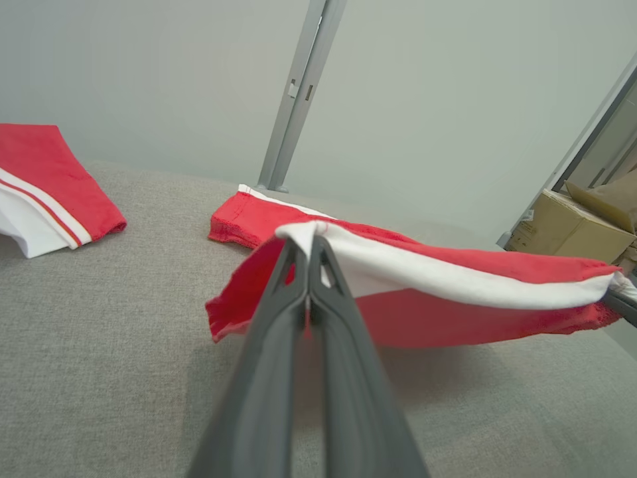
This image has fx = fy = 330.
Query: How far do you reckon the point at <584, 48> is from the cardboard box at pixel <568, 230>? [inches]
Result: 21.5 in
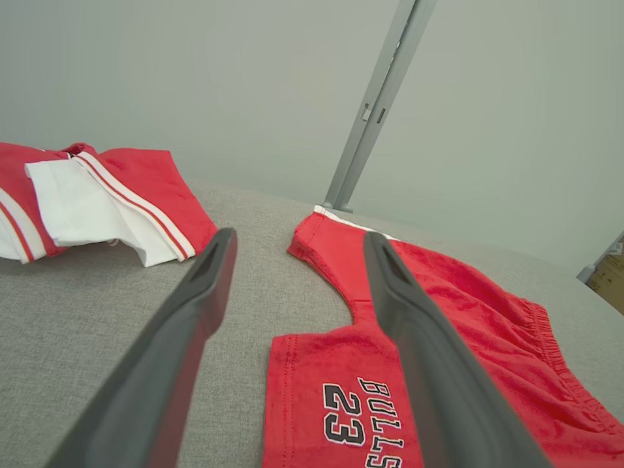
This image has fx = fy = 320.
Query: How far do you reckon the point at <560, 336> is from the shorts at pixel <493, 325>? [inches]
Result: 5.3 in
